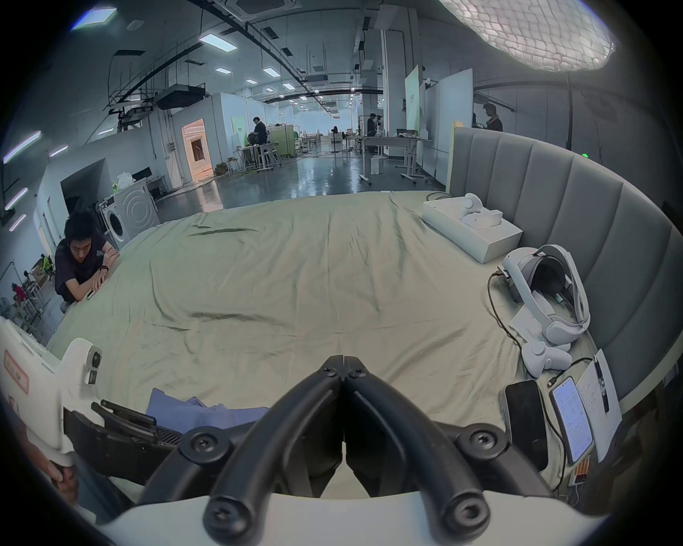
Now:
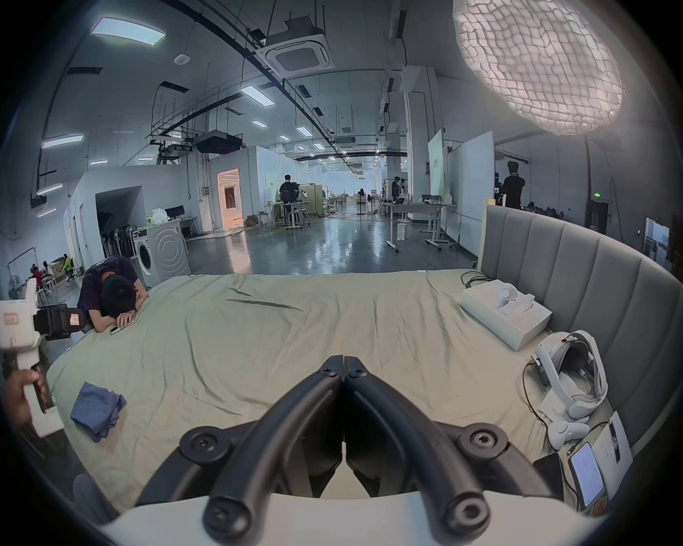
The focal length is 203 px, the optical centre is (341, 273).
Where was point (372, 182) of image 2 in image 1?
[348, 120]
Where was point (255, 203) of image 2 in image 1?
[223, 150]
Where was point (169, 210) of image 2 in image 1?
[135, 175]
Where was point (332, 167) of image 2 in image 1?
[304, 108]
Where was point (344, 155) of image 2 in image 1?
[316, 94]
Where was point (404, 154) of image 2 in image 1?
[381, 91]
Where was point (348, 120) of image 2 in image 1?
[320, 59]
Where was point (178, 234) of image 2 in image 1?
[145, 194]
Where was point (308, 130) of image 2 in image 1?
[277, 71]
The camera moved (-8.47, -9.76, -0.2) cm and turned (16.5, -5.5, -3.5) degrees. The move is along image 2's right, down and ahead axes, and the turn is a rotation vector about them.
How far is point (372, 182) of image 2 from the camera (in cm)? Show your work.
Match in image 1: (348, 120)
Lens distortion: too large to triangulate
Estimated depth: about 642.7 cm
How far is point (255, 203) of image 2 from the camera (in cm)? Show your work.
Match in image 1: (223, 150)
Lens distortion: too large to triangulate
Estimated depth: about 648.4 cm
